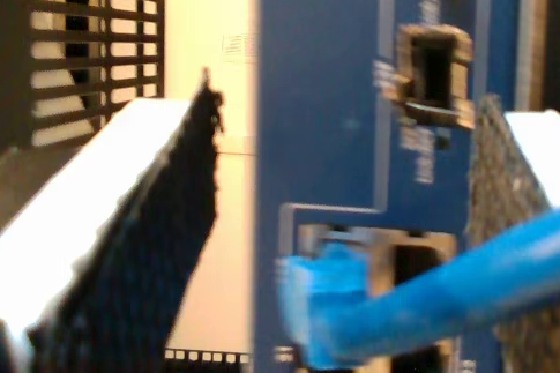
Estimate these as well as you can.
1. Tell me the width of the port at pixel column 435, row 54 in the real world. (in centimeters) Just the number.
1.3
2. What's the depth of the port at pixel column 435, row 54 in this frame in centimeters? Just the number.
12.6
